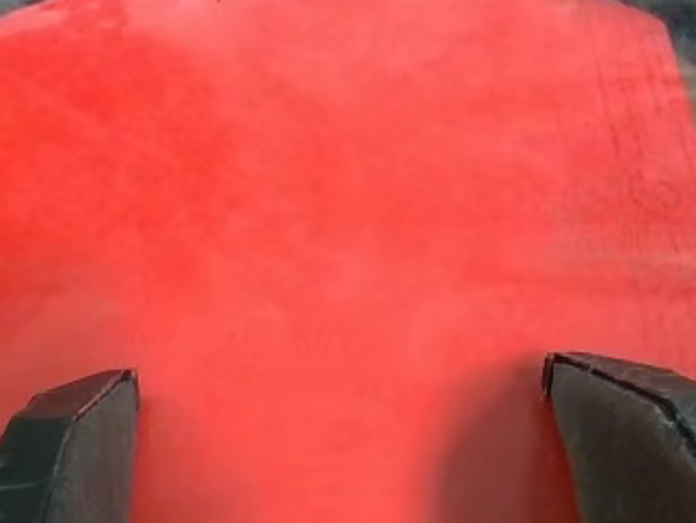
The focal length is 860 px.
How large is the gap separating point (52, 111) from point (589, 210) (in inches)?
3.29

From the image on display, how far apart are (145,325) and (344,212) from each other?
3.4cm

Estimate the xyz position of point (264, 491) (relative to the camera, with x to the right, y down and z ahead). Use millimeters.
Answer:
(-10, 28, 103)

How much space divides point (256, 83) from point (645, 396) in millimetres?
81

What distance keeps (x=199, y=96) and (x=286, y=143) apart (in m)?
0.02

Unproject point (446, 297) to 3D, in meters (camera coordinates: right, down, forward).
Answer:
(0.013, 0.005, 0.120)

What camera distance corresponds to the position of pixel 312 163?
13.1 centimetres

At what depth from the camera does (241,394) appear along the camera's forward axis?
0.11 meters

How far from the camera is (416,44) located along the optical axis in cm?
14.5

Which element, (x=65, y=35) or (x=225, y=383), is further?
(x=65, y=35)

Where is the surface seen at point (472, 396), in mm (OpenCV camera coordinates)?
(16, 18, 112)

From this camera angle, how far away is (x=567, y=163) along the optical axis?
13.4 cm

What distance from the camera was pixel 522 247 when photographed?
0.413 feet

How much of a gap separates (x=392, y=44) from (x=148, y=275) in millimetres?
58

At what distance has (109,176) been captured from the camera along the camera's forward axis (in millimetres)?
127

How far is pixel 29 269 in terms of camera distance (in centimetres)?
11.8

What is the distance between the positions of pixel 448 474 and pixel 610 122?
64 millimetres

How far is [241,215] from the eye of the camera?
0.411 ft

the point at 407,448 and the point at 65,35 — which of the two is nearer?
the point at 407,448

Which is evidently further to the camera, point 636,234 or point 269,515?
point 636,234

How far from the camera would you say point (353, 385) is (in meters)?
0.11
